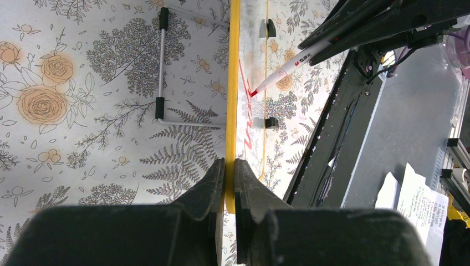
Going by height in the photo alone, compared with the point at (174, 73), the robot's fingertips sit lower.
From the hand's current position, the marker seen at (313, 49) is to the right.
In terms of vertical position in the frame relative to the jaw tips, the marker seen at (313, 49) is further up.
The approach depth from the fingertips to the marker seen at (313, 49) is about 0.10 m.
